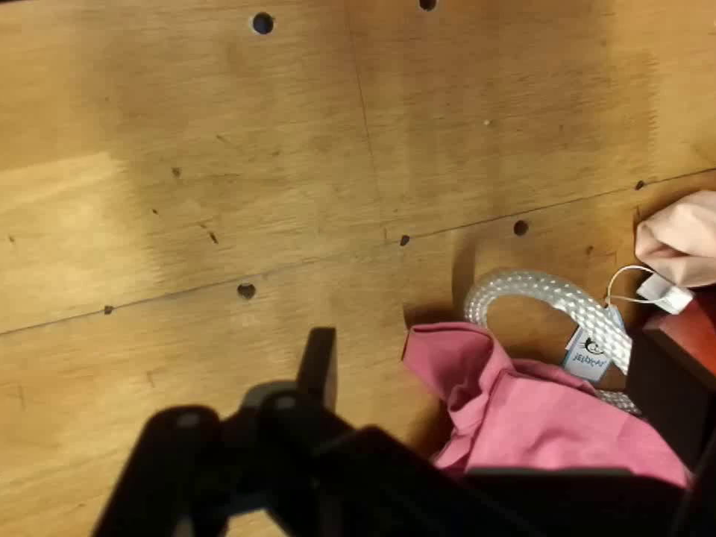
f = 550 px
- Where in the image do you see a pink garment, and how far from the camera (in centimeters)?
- [551, 425], 30.7 centimetres
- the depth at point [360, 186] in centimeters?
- Around 29.0 centimetres.
